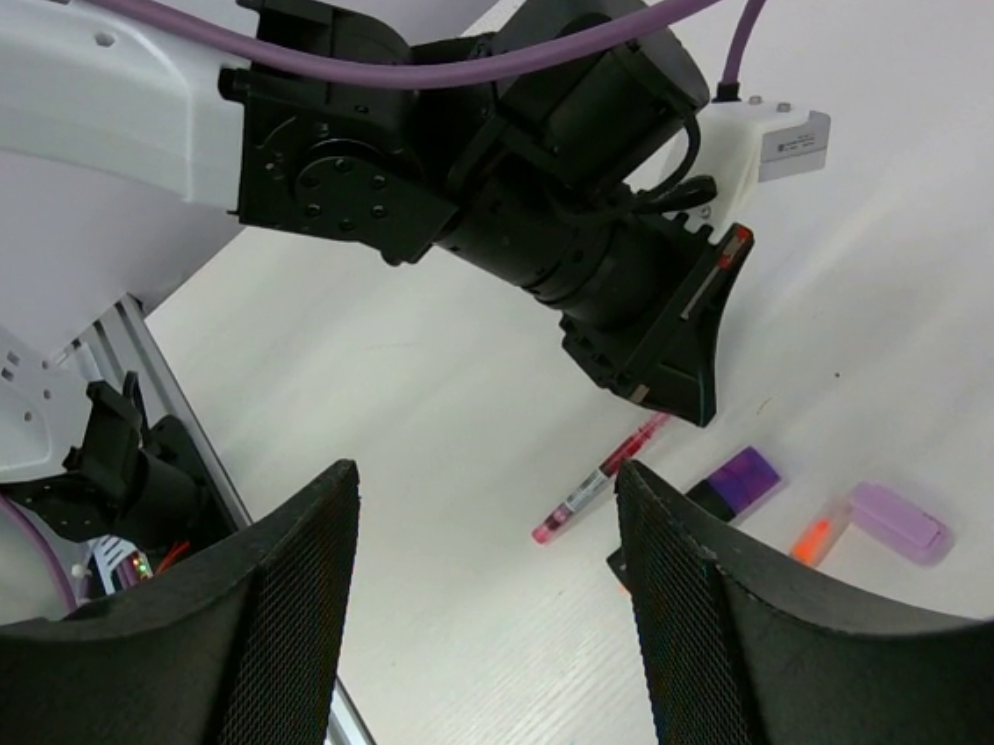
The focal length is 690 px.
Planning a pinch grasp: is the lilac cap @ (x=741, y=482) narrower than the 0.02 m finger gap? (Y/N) N.
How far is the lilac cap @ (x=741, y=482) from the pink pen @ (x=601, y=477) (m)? 0.084 m.
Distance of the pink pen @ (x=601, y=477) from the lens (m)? 0.423 m.
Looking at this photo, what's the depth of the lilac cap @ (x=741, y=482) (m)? 0.377 m.
